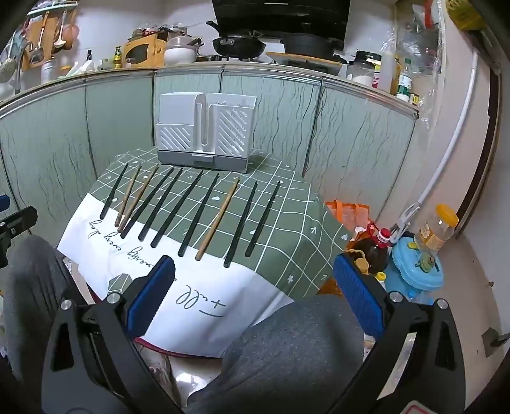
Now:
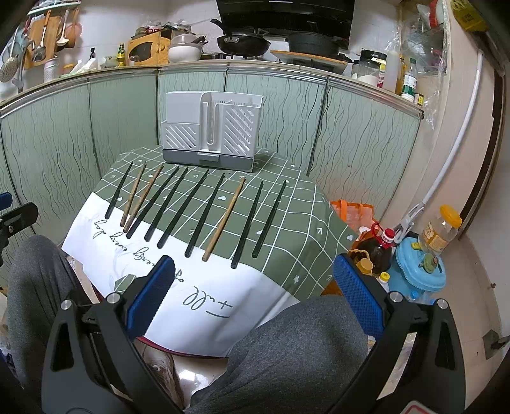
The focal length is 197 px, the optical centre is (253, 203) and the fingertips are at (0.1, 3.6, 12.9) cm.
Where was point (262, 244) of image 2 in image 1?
[255, 243]
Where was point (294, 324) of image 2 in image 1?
[288, 323]
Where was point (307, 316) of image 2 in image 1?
[301, 315]
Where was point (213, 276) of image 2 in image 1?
[206, 275]
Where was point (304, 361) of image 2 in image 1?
[298, 360]
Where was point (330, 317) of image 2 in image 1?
[324, 316]
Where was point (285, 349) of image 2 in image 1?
[279, 349]
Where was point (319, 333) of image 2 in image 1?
[312, 332]
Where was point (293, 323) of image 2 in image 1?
[286, 322]
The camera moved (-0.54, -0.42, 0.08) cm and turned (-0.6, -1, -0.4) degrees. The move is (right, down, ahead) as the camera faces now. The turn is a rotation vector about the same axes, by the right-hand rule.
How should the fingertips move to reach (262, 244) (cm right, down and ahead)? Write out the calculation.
In image 1: (255, 243)
Lens distortion: small
Without the rotation = (255, 243) rotated by (0.6, 1, 0.4) degrees = (258, 241)
Shift in x = 258 − 262 = -4 px, too small to triangulate
Depth ≈ 29.1 cm
Right of the camera ≈ 1.4 cm
Down from the camera ≈ 6.2 cm
Offset = (right, down, depth) − fingertips = (1.4, 6.2, 29.1) − (0.1, 3.6, 12.9) = (1.3, 2.6, 16.2) cm
Between the fingers? no
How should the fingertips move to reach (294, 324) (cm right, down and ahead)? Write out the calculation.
In image 1: (288, 323)
Lens distortion: too large to triangulate
Depth ≈ 17.9 cm
Right of the camera ≈ 4.5 cm
Down from the camera ≈ 13.0 cm
Offset = (right, down, depth) − fingertips = (4.5, 13.0, 17.9) − (0.1, 3.6, 12.9) = (4.4, 9.4, 5.0) cm
Between the fingers? no
